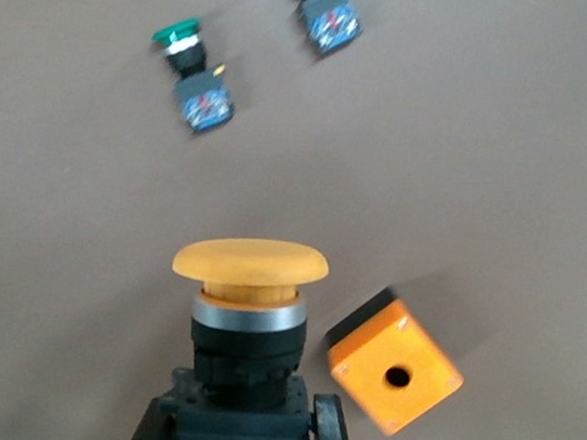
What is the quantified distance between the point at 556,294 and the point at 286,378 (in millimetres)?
424

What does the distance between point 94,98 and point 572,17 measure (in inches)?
14.81

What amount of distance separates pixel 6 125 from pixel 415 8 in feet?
1.091

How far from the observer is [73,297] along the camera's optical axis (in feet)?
1.606

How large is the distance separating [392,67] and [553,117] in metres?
0.138

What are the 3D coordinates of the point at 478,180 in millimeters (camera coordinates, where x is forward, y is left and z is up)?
(473, -151, 33)

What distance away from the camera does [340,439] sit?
134 millimetres

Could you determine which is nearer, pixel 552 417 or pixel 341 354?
pixel 341 354

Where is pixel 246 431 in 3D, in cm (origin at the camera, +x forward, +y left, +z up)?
(13.7, 1.1, -5.1)

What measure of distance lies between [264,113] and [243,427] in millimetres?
343

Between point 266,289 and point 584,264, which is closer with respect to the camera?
point 266,289

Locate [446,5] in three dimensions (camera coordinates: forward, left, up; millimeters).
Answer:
(436, -116, 164)

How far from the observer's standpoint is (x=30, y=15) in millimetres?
428

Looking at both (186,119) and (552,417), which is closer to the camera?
(186,119)

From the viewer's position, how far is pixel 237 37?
0.437 m

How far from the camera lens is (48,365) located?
1.660 ft

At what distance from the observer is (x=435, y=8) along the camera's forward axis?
0.436 metres

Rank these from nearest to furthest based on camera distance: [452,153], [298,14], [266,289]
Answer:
[266,289] < [298,14] < [452,153]

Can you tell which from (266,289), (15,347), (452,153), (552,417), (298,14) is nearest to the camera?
(266,289)

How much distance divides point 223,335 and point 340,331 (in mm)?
372

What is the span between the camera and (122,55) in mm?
438

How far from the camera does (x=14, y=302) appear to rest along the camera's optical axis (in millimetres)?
489

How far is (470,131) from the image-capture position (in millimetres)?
462
